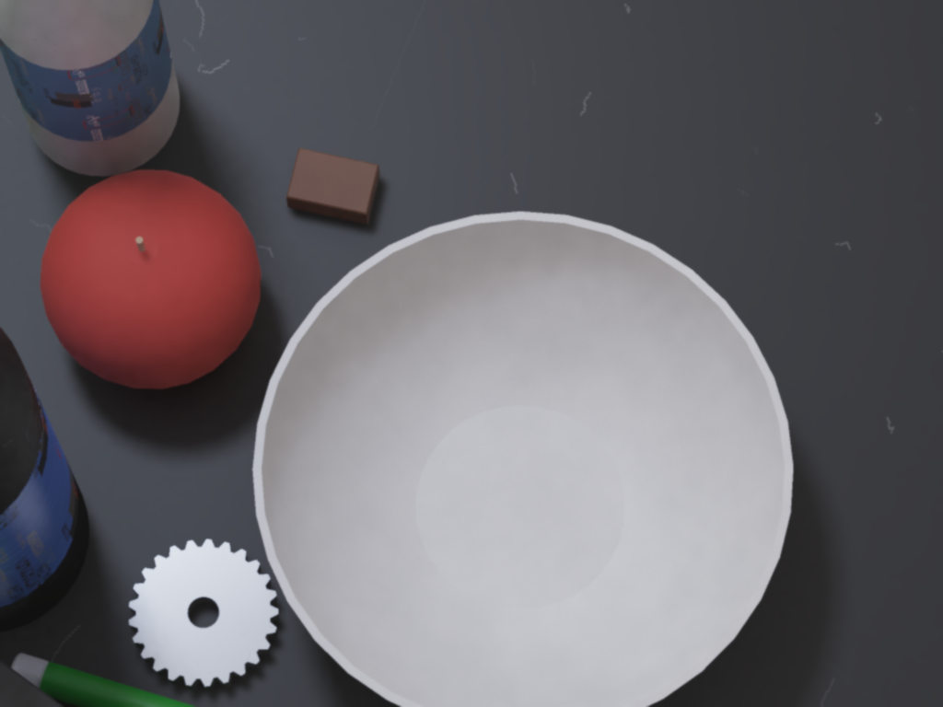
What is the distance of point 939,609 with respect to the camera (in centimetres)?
127.1

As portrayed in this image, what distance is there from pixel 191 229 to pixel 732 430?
212 mm

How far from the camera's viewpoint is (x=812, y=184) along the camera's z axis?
1.317 meters

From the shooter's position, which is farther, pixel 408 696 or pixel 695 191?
pixel 695 191

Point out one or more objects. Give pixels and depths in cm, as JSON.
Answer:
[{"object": "bowl", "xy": [522, 468], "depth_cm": 128.2}, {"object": "block", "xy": [332, 186], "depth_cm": 130.3}]

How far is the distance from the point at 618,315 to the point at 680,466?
0.199 feet

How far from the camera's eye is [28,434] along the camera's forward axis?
1.106 meters

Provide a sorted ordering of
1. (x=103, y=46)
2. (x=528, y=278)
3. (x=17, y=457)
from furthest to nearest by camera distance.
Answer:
(x=528, y=278) → (x=103, y=46) → (x=17, y=457)

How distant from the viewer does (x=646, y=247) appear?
4.081ft

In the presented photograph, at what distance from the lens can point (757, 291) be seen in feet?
4.283

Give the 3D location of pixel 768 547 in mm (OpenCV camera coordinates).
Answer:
(106, 69, 1220)

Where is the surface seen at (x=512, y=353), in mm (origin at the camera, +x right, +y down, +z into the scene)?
(15, 0, 1288)

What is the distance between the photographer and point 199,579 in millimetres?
1264

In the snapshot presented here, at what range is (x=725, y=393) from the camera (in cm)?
125.8

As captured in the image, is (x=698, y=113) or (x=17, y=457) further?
(x=698, y=113)

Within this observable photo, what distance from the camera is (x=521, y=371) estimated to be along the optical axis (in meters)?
1.290

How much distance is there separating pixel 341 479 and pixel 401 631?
6.2 centimetres

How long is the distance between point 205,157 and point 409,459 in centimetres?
14.5
